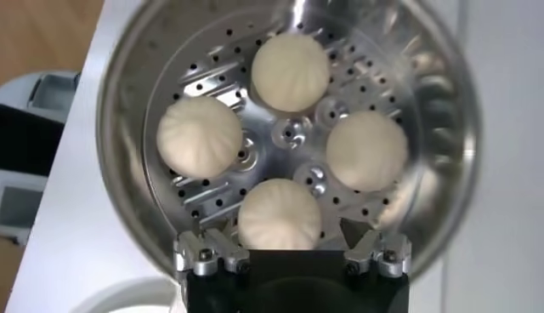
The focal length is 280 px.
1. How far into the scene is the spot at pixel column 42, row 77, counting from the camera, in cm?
94.4 cm
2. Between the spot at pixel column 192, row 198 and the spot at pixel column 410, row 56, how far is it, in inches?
9.6 in
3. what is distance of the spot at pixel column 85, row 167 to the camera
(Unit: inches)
15.9 in
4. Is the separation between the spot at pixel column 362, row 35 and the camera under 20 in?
Yes
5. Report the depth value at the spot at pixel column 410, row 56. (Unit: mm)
256 mm
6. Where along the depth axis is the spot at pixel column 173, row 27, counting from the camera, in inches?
10.1 in
